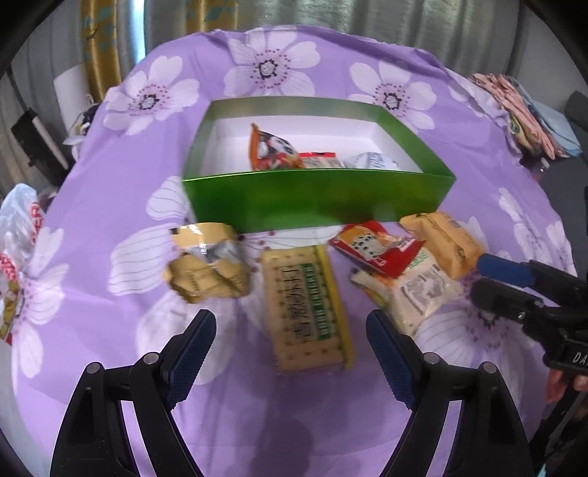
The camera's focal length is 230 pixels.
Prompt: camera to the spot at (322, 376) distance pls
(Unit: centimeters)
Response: 14.1cm.

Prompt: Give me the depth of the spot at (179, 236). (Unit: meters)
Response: 0.146m.

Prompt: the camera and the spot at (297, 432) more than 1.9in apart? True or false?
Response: True.

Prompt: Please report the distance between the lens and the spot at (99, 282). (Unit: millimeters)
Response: 160mm.

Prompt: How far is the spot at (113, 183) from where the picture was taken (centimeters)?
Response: 23.8cm.

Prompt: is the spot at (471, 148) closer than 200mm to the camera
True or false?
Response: False.

